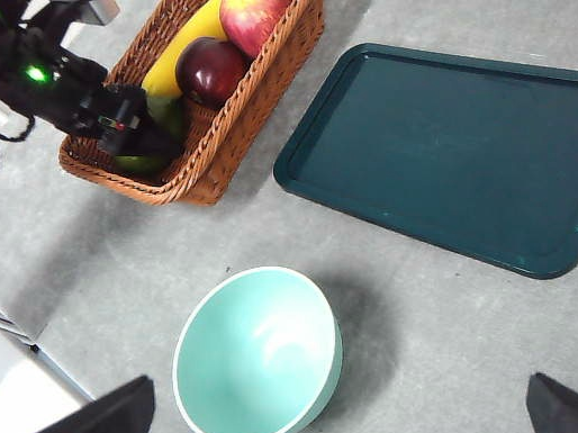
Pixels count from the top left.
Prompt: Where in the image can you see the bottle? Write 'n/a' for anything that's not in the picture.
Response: n/a

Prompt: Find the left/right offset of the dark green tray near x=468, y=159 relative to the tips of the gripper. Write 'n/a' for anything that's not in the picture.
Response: Right 3.8in

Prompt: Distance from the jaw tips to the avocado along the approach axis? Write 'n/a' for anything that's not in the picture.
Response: ~15.2in

